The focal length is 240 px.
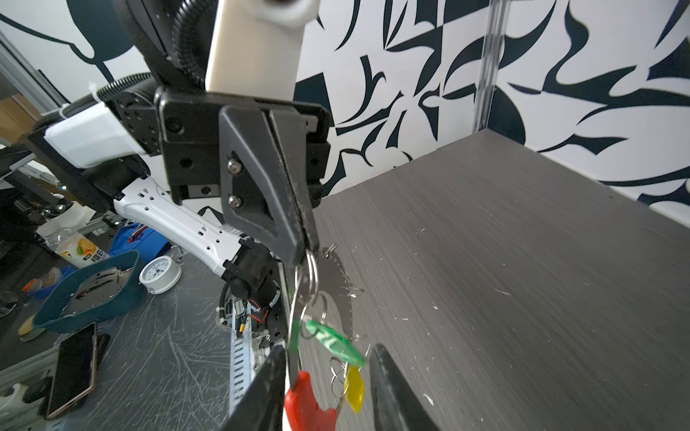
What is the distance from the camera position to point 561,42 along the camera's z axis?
1.735 feet

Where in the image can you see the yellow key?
[355, 388]

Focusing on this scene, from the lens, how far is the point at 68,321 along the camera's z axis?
1.866ft

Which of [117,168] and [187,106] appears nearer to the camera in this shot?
[187,106]

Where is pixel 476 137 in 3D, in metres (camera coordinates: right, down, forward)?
(0.457, -0.235, 0.747)

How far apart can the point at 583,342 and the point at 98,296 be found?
3.356 ft

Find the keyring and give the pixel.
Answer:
(312, 276)

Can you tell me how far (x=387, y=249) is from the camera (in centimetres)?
54.4

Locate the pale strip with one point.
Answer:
(338, 295)

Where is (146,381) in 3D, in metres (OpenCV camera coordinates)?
(-0.356, 0.300, 0.472)

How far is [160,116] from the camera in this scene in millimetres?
114

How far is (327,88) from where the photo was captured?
2.052 feet

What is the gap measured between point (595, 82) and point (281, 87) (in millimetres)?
703

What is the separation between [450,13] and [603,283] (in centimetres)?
63.3

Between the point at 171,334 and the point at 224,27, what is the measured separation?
0.605 metres

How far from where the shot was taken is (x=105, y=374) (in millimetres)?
504

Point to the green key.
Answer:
(334,341)

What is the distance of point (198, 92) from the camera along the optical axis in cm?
12.7

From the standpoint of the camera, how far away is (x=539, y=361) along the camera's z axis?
1.131 ft

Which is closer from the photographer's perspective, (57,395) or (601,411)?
(601,411)

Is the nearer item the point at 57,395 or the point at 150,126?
the point at 150,126
